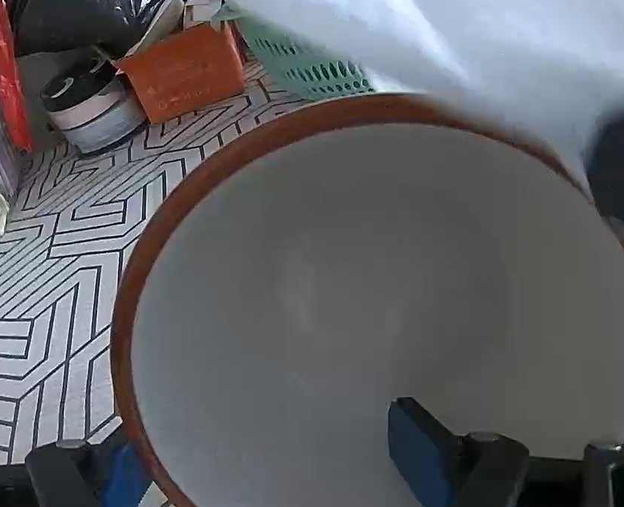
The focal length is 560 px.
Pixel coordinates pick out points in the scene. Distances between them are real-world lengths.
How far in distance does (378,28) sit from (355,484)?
0.331 ft

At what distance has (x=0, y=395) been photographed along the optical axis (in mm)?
237

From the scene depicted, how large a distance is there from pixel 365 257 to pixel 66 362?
0.18 metres

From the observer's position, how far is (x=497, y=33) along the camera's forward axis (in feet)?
0.23

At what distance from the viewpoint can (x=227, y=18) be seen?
0.30 m

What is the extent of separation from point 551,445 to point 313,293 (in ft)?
0.21

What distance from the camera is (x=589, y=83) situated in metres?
0.07

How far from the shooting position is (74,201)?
0.38 m

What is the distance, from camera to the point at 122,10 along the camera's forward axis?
0.37 meters

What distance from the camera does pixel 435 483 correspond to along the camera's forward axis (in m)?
0.10

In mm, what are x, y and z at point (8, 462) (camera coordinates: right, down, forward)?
(-130, 89, 202)

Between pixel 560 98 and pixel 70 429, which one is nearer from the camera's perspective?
pixel 560 98

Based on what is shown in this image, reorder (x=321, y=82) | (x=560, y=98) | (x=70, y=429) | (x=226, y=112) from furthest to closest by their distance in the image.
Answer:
(x=226, y=112) → (x=321, y=82) → (x=70, y=429) → (x=560, y=98)

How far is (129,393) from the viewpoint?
109mm

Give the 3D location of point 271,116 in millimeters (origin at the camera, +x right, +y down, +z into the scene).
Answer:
(-27, -94, 375)

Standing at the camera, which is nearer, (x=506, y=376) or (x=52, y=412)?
(x=506, y=376)

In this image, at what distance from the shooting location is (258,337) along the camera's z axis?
126mm

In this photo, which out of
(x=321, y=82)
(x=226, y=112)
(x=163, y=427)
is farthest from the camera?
(x=226, y=112)

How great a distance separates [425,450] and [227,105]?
1.168ft

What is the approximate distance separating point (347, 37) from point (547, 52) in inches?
1.11

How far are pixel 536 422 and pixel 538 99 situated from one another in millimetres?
77

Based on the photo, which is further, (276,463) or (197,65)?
(197,65)

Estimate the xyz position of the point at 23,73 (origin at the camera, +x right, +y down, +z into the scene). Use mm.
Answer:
(-230, -150, 393)
